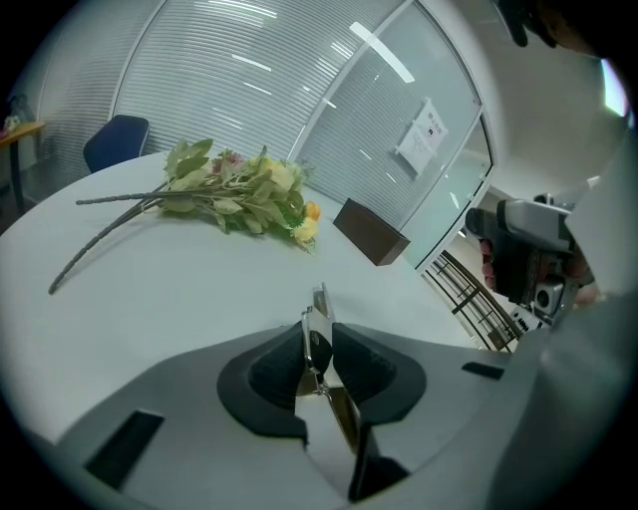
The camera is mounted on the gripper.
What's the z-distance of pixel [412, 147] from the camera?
79.4 cm
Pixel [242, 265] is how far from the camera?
15.8 cm
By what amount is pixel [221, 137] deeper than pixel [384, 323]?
33.5 cm
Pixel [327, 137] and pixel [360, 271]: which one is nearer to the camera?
pixel [360, 271]
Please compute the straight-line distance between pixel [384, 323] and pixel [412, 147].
114.4 cm
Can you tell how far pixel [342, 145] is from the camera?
72.5 cm
